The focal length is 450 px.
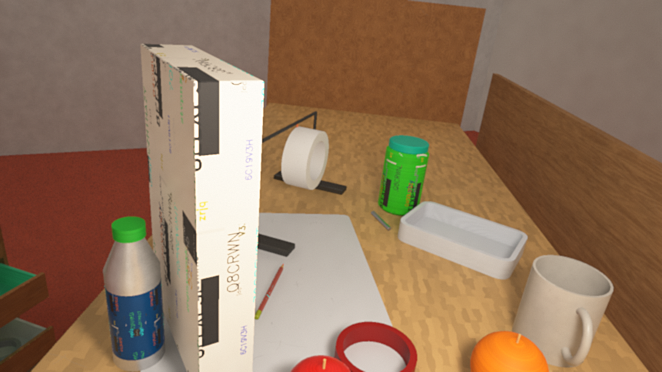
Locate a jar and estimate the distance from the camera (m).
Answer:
(403, 174), 0.847 m

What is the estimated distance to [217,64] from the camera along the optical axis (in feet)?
1.301

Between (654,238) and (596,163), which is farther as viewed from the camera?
(596,163)

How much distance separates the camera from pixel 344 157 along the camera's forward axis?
1177 millimetres

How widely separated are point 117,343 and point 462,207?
0.712m

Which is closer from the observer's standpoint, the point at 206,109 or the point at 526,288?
the point at 206,109

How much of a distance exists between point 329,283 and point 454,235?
0.295 meters

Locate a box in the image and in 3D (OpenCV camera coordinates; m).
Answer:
[205,200], at (-0.101, 0.012, 0.360)

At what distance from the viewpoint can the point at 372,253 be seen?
0.745m

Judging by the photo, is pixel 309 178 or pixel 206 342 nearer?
pixel 206 342

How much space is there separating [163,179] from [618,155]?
77.5 cm

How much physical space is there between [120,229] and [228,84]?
190 millimetres

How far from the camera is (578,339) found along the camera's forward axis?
52.9 cm

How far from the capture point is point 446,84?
5.239 ft

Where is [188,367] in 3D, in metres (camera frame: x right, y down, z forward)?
(-0.148, 0.190, 0.468)

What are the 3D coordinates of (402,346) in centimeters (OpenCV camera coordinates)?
(8.4, 18.8, 52.7)

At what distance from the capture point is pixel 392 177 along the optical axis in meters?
0.859

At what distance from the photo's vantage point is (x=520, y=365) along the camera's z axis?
44.8cm

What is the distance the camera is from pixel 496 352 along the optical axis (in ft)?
1.516

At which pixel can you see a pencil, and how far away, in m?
(268,293), 0.607 m
